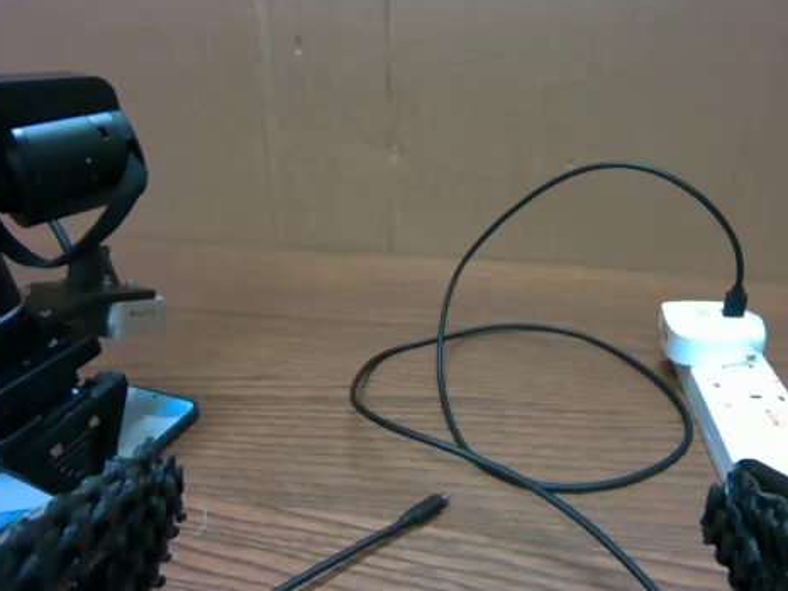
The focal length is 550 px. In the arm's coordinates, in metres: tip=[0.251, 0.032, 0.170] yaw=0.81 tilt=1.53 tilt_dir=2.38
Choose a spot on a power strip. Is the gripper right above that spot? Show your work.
Power strip: pixel (754, 397)
Where the gripper would land: below the image
Offset right in the image ≈ 0.199 m
Offset up in the image ≈ 0.224 m
Image right, in the arm's axes = (cos(yaw), sin(yaw)) = (cos(0.81), sin(0.81)) = (0.689, 0.724)
Image up, in the arm's axes = (-sin(yaw), cos(yaw)) = (-0.724, 0.689)
Move = offset right × image right + offset up × image up = 0.199 × (0.689, 0.724) + 0.224 × (-0.724, 0.689) = (-0.025, 0.298) m
Goal = tip + move = (0.251, 0.032) + (-0.025, 0.298) = (0.226, 0.330) m
Length of the move = √((-0.025)² + 0.298²) = 0.299 m
Lined up (within 0.02 m)? 0.299 ≥ 0.02, so no
